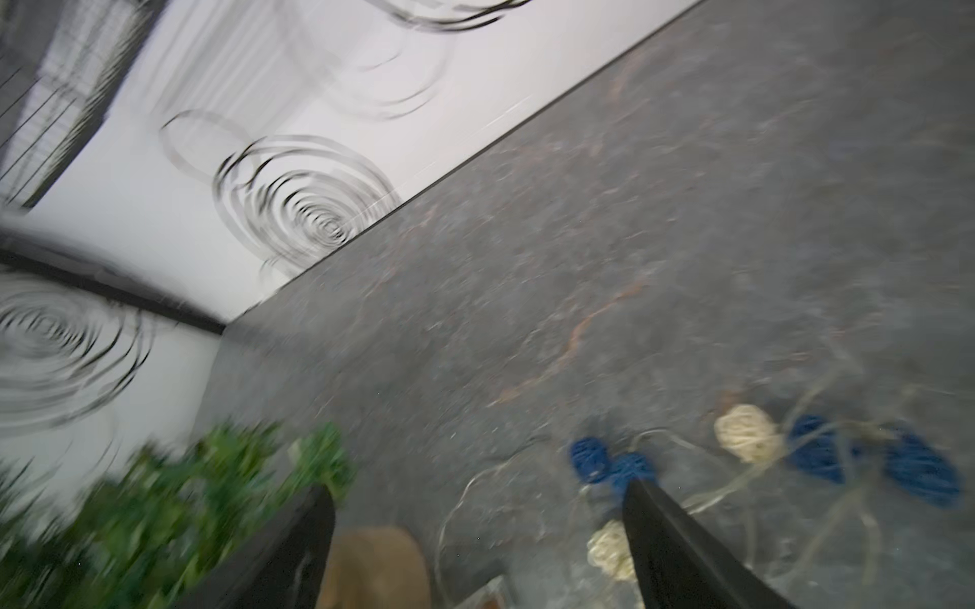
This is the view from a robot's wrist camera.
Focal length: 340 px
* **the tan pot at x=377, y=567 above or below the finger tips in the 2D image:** below
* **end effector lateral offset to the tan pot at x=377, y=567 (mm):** left 79
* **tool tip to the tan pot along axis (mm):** 89
